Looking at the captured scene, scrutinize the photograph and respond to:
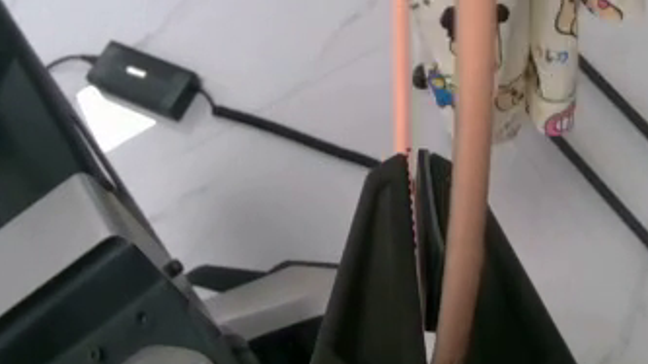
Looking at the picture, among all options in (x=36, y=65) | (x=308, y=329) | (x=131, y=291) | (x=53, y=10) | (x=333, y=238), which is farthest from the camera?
(x=53, y=10)

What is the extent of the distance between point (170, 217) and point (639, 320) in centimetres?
83.2

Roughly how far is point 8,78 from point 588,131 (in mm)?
984

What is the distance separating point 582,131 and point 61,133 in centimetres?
96.3

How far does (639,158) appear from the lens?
1100mm

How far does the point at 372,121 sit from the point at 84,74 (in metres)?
0.596

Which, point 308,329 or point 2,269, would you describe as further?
point 308,329

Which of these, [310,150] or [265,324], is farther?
[310,150]

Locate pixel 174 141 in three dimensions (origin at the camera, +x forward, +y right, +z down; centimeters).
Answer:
(122.8, -28.5, -7.8)

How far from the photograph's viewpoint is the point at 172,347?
0.385 metres

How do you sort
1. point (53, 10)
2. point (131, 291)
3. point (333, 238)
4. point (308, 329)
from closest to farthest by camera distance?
point (131, 291) < point (308, 329) < point (333, 238) < point (53, 10)

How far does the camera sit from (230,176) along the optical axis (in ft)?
3.886

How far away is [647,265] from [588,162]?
0.206m

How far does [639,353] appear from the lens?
978mm

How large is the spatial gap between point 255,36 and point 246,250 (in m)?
0.448

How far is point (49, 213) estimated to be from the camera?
0.403 metres

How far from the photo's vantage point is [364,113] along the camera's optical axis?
1196mm

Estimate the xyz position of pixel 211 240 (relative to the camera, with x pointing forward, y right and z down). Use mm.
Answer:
(1146, -201, 105)

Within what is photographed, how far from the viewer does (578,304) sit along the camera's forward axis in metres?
1.018

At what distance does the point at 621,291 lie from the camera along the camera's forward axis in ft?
3.337

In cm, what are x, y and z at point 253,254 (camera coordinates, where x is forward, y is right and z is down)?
(112.6, -12.2, 12.8)

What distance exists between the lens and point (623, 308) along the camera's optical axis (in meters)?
1.006

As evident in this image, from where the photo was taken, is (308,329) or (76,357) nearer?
(76,357)
